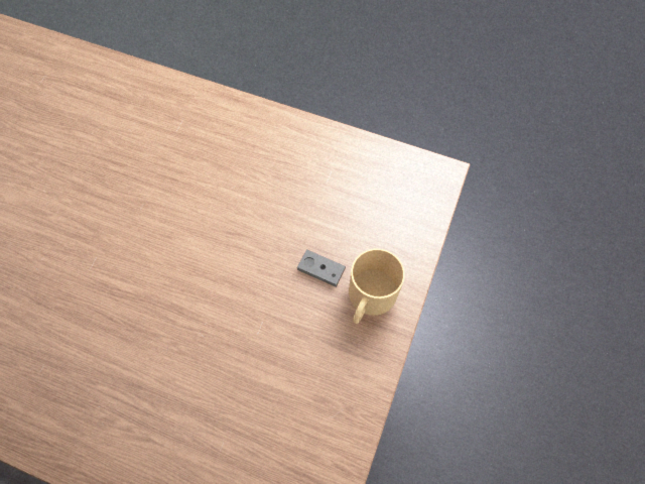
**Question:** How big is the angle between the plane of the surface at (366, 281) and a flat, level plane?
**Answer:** 0°

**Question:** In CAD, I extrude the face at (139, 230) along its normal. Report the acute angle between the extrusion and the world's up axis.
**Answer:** 0°

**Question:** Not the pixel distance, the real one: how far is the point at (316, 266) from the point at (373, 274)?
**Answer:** 103 mm

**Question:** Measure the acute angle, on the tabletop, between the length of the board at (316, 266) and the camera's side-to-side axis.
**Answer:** 25°

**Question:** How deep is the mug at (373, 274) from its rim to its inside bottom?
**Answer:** 83 mm

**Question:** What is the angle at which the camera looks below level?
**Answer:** 64°

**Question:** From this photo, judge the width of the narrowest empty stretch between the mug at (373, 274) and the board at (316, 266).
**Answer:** 19 mm

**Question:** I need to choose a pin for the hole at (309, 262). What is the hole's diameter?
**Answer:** 20 mm

